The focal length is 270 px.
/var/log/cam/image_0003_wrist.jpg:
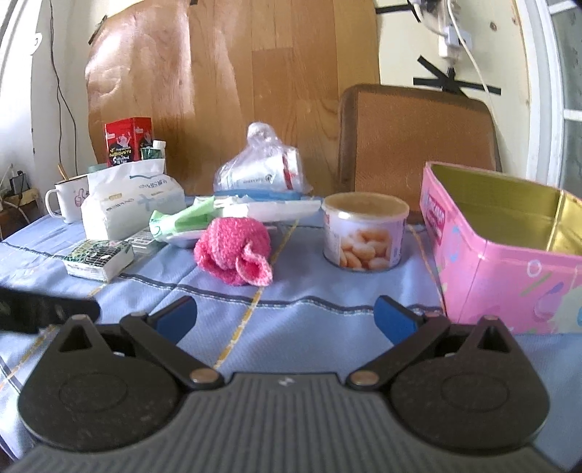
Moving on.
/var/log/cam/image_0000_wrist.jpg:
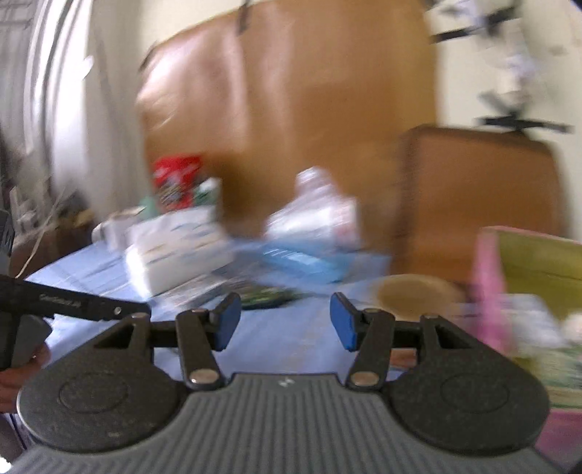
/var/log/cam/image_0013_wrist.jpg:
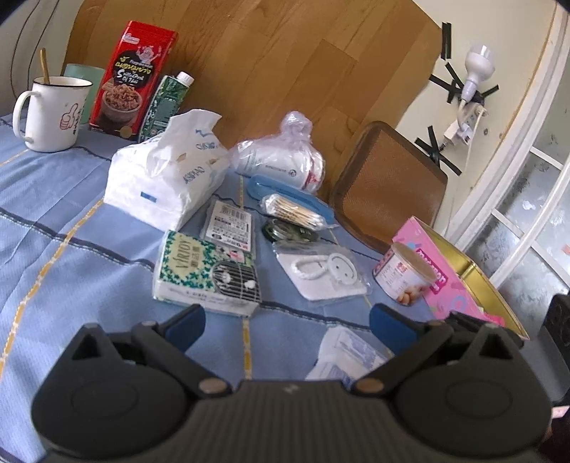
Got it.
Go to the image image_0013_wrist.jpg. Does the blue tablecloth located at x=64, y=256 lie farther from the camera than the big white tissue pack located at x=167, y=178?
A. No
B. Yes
A.
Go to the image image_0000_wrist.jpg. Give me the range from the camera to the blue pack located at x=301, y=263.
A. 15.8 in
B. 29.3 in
A.
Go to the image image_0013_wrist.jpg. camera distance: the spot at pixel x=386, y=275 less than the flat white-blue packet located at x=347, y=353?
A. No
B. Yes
A.
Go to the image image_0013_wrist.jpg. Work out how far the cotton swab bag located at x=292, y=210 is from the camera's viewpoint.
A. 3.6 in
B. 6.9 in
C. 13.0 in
C.
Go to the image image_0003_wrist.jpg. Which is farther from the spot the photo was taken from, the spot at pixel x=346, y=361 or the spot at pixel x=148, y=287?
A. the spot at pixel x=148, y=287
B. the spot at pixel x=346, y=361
A.
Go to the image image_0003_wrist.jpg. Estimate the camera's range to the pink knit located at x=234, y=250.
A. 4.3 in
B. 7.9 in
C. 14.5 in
B.
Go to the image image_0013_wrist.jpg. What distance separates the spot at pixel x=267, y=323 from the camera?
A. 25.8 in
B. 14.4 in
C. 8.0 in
C.
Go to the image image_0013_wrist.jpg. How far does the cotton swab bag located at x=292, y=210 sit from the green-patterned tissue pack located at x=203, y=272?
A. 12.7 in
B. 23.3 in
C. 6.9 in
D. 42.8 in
C.
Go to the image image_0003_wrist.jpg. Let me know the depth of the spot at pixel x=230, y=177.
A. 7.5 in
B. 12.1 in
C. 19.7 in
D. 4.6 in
C.
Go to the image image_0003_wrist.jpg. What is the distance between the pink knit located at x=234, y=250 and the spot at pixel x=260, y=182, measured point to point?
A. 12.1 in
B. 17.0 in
A.
